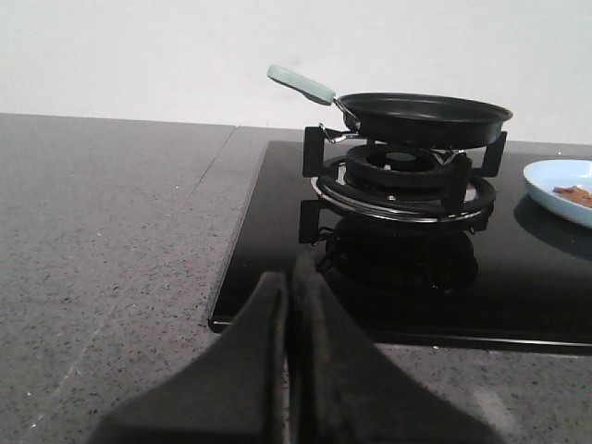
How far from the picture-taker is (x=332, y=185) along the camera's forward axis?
43.5cm

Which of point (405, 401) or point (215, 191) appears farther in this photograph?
point (215, 191)

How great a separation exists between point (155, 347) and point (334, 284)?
0.391ft

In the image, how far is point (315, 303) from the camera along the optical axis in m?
0.099

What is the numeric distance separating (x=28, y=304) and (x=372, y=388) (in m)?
0.273

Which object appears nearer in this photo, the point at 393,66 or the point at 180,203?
the point at 180,203

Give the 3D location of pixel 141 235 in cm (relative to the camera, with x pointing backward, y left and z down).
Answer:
(-36.5, 12.4, 2.7)

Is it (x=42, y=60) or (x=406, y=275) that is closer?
(x=406, y=275)

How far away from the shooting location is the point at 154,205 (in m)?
0.422

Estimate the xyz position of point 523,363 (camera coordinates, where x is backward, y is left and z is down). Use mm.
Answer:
(-244, -121, 86)

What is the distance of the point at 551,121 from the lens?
72.7 cm

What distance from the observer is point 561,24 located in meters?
0.667

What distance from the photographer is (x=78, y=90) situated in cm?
72.4

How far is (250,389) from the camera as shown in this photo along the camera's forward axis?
2.49 inches

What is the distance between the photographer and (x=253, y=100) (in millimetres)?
725

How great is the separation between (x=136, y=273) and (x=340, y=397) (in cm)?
27.4

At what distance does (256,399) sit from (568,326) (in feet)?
0.895
